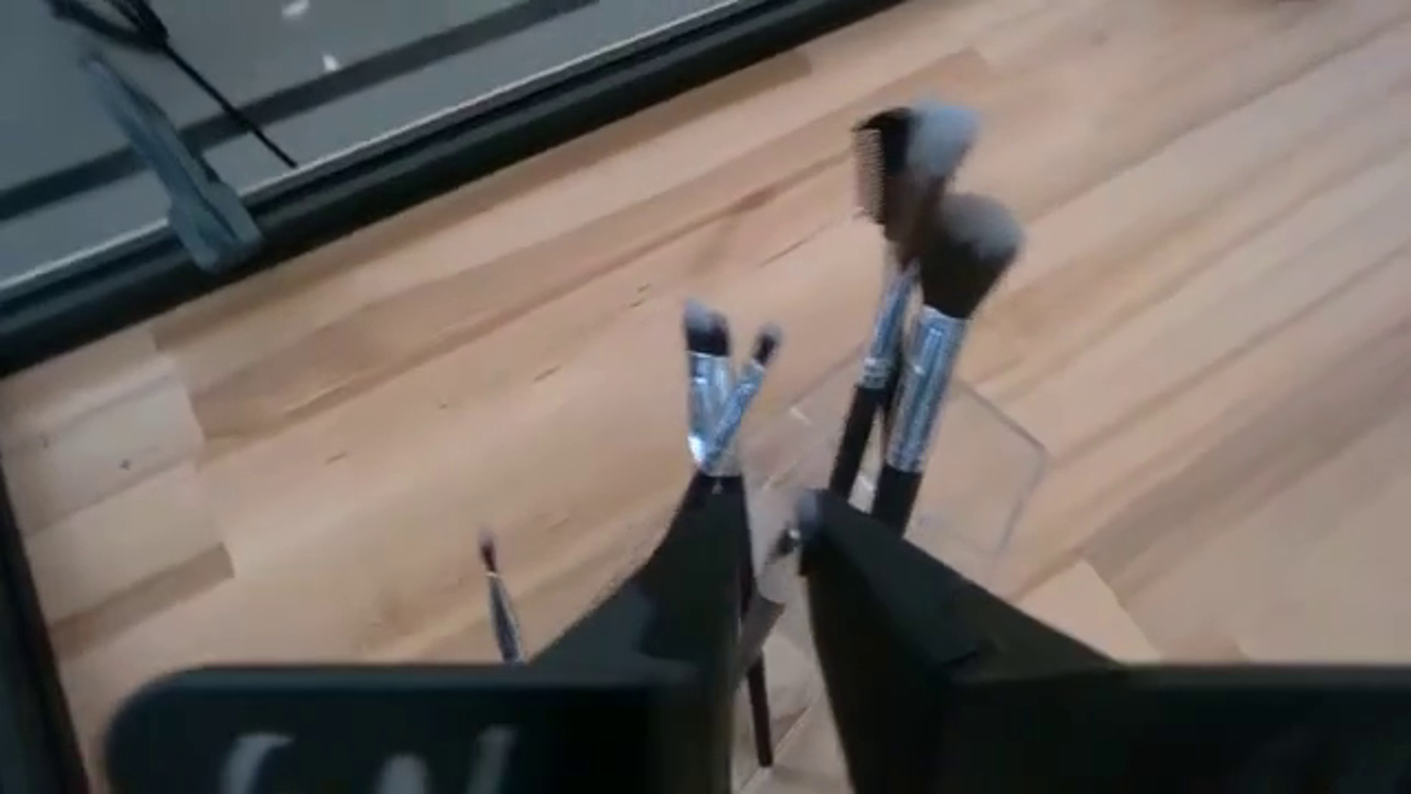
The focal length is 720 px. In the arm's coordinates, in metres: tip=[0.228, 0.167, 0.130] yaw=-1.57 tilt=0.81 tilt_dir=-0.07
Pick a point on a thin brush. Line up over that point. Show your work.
Thin brush: pixel (711, 409)
Going straight down, the gripper lands at: (714, 647)
Error right in the picture ≈ -0.008 m
Error up in the picture ≈ 0.036 m
Picture right, in the arm's axes = (cos(yaw), sin(yaw)) = (cos(-1.57), sin(-1.57)) = (0.001, -1.000)
Picture up, in the arm's axes = (-sin(yaw), cos(yaw)) = (1.000, 0.001)
Move = error right * picture right + error up * picture up = -0.008 * (0.001, -1.000) + 0.036 * (1.000, 0.001) = (0.036, 0.008) m
New position = tip + move = (0.228, 0.167) + (0.036, 0.008) = (0.264, 0.175) m
Distance to move = sqrt(0.036^2 + 0.008^2) = 0.037 m
Lined up before the move (within 0.02 m)? 0.037 >= 0.02, so no
